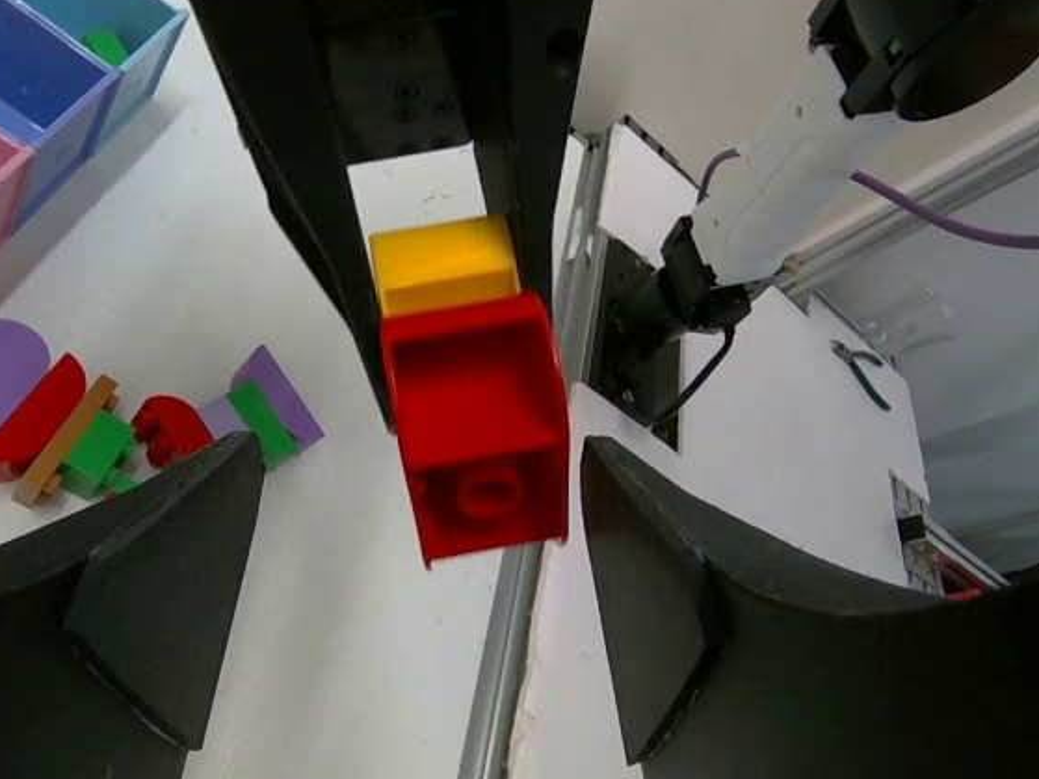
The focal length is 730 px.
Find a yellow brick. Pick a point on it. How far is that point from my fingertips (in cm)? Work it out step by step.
Where the fingertips would meet: pixel (416, 452), depth ~ 14.9 cm
Yellow brick: pixel (450, 264), depth ~ 16.1 cm
Ahead = object depth - fingertip depth = 16.1 - 14.9 = 1.2 cm
Right of the fingertips ~ 0.7 cm
Down from the fingertips ~ -4.0 cm
Straight-line distance = sqrt(ahead**2 + right**2 + down**2) = sqrt(1.2**2 + 0.7**2 + (-4.0)**2) = 4.2 cm
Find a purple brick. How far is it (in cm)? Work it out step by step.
Pixel: (261, 370)
Edge pixels: (245, 363), (322, 434)
Size in the image = sqrt((322 - 245)**2 + (434 - 363)**2) = 105 px
True size ~ 5.8 cm
Distance = focal length * true size / size in the image = 730 * 5.8 / 105 = 40.3 cm
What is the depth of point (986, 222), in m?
0.919
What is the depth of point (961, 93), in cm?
34.7
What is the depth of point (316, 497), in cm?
43.2
